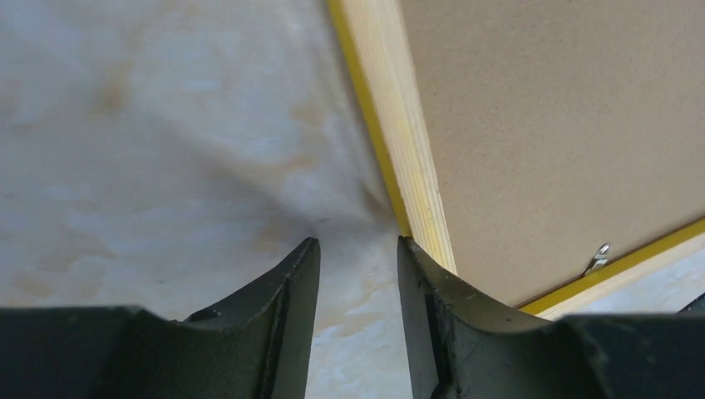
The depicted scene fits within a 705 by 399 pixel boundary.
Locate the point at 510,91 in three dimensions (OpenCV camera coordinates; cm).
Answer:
(6.1, -4.3, 14.3)

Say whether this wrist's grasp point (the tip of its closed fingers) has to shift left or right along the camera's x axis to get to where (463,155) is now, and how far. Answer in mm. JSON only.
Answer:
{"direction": "right", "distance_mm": 44}

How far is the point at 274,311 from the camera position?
7.7 centimetres

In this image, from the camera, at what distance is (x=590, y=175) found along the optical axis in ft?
0.59

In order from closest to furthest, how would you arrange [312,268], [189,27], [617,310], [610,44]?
[189,27] < [312,268] < [610,44] < [617,310]

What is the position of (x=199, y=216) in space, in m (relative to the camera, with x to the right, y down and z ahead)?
(-0.058, 0.006, 0.130)

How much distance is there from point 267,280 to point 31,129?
0.08 m

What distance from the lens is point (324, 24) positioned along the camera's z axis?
0.11 m

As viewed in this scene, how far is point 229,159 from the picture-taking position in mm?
123

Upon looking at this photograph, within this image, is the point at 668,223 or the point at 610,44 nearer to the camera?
the point at 610,44

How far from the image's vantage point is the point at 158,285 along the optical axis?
0.14 metres

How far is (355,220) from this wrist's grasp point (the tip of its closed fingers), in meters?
0.01

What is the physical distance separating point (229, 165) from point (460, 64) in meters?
0.09

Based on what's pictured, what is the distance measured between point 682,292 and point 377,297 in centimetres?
26.4

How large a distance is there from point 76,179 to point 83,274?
0.127 ft

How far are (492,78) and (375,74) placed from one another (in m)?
0.05

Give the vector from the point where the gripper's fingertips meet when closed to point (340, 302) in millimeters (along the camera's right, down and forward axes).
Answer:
(-9, 31, 25)

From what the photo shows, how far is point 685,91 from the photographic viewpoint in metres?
0.17

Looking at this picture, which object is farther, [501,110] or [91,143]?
[501,110]

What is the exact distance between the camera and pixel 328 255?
6.18 inches

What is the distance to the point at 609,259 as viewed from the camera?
0.22 meters

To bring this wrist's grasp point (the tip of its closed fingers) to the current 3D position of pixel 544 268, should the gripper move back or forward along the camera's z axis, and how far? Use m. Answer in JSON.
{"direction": "forward", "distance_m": 0.059}

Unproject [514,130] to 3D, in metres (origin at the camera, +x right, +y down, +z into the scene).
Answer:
(0.067, -0.029, 0.153)

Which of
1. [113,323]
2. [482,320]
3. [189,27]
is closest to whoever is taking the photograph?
[113,323]

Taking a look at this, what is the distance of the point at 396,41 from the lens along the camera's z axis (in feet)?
0.39

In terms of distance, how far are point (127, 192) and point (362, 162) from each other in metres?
0.08

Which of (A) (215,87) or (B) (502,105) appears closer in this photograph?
(A) (215,87)
